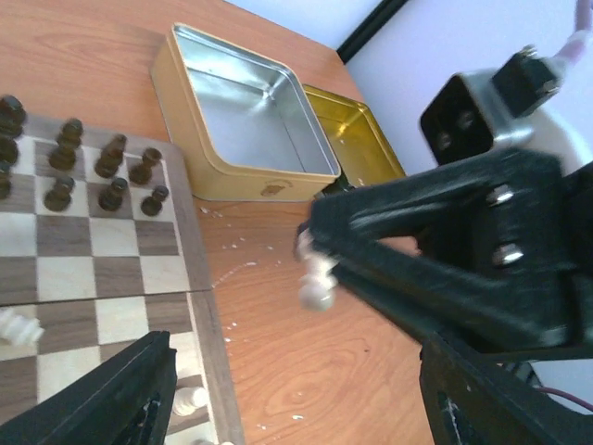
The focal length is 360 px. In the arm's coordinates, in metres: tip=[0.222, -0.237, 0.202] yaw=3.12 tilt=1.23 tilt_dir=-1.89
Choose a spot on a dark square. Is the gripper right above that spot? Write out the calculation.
Dark square: at (62, 235)
Where the gripper would land: (91, 444)
Offset right in the picture: about -0.062 m
Offset up in the picture: about 0.107 m
Picture right, in the arm's axes = (cos(yaw), sin(yaw)) = (cos(3.12), sin(3.12)) = (-1.000, 0.022)
Picture up, in the arm's axes = (-sin(yaw), cos(yaw)) = (-0.022, -1.000)
Move = offset right * picture right + offset up * picture up = -0.062 * (-1.000, 0.022) + 0.107 * (-0.022, -1.000) = (0.060, -0.108) m
Goal = tip + move = (0.222, -0.237) + (0.060, -0.108) = (0.282, -0.345) m
Distance to move = sqrt(0.060^2 + (-0.108)^2) = 0.124 m
Lined up (within 0.02 m)? 0.124 >= 0.02, so no
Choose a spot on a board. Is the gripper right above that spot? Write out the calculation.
Board: at (106, 278)
Where the gripper would land: (91, 444)
Offset right in the picture: about -0.029 m (measured in the arm's xy plane; from this camera angle, the point appears right of the landing spot)
Offset up in the picture: about 0.088 m
Picture right, in the arm's axes = (cos(yaw), sin(yaw)) = (cos(3.12), sin(3.12)) = (-1.000, 0.022)
Picture up, in the arm's axes = (-sin(yaw), cos(yaw)) = (-0.022, -1.000)
Move = offset right * picture right + offset up * picture up = -0.029 * (-1.000, 0.022) + 0.088 * (-0.022, -1.000) = (0.027, -0.089) m
Goal = tip + move = (0.222, -0.237) + (0.027, -0.089) = (0.249, -0.326) m
Distance to move = sqrt(0.027^2 + (-0.089)^2) = 0.093 m
Lined up (within 0.02 m)? 0.093 >= 0.02, so no
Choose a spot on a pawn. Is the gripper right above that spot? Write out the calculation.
Pawn: at (151, 206)
Where the gripper would land: (91, 444)
Offset right in the picture: about -0.019 m (measured in the arm's xy plane; from this camera angle, the point appears right of the landing spot)
Offset up in the picture: about 0.150 m
Picture right, in the arm's axes = (cos(yaw), sin(yaw)) = (cos(3.12), sin(3.12)) = (-1.000, 0.022)
Picture up, in the arm's axes = (-sin(yaw), cos(yaw)) = (-0.022, -1.000)
Move = offset right * picture right + offset up * picture up = -0.019 * (-1.000, 0.022) + 0.150 * (-0.022, -1.000) = (0.016, -0.150) m
Goal = tip + move = (0.222, -0.237) + (0.016, -0.150) = (0.238, -0.387) m
Distance to move = sqrt(0.016^2 + (-0.150)^2) = 0.151 m
Lined up (within 0.02 m)? 0.151 >= 0.02, so no
